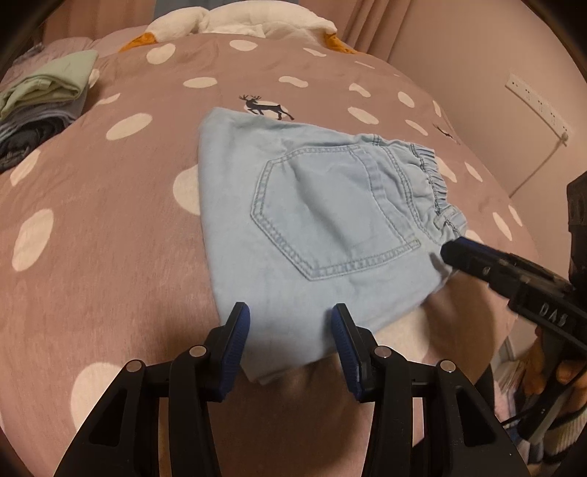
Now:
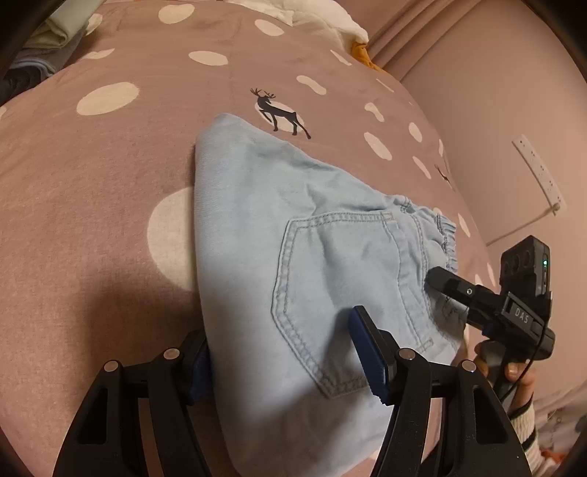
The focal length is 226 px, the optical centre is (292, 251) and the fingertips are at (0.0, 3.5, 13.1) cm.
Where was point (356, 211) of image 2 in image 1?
[321, 146]
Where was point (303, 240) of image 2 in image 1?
[278, 170]
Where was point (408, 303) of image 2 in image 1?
[386, 210]
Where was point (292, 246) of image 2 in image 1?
[269, 175]
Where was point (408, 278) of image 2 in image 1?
[384, 191]
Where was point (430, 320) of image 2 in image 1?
[416, 225]
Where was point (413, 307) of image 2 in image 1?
[392, 212]
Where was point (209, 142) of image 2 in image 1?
[203, 127]
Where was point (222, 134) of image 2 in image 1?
[211, 121]
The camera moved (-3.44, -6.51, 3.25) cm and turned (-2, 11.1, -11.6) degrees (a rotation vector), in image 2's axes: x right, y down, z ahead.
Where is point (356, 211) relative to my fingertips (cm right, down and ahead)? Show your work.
Match in image 1: (321, 146)
Lens distortion: too large to triangulate
Estimated depth ≈ 14.5 cm
Right of the camera ≈ 4.2 cm
Down from the camera ≈ -2.7 cm
From the fingertips = (right, down, depth) − fingertips = (4.2, -2.7, 14.5) − (0.0, 3.5, 13.1) = (4.2, -6.2, 1.4) cm
If I closed now, would that point be between the fingertips? no
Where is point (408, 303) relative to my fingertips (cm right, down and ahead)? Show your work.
Match in image 1: (386, 210)
Lens distortion: too large to triangulate
Estimated depth ≈ 14.0 cm
Right of the camera ≈ 8.1 cm
Down from the camera ≈ 3.6 cm
From the fingertips = (right, down, depth) − fingertips = (8.1, 3.6, 14.0) − (0.0, 3.5, 13.1) = (8.1, 0.1, 0.9) cm
If I closed now, would that point be between the fingertips? no
